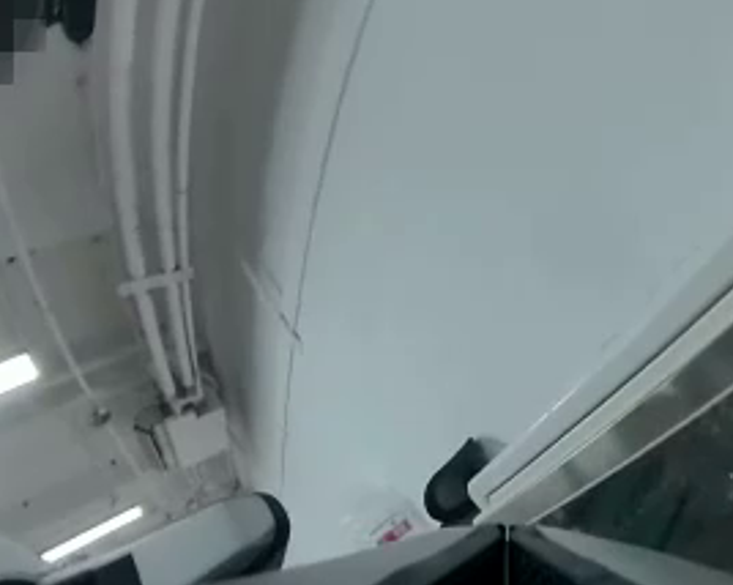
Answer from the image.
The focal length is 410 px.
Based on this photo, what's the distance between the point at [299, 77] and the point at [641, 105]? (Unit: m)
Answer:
1.273
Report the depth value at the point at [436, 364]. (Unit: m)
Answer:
1.247
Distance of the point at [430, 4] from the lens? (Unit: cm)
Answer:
92.9
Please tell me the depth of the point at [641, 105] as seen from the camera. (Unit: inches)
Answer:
22.6
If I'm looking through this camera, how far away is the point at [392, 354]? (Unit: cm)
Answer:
144.0
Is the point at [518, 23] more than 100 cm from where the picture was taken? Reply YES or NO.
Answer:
NO
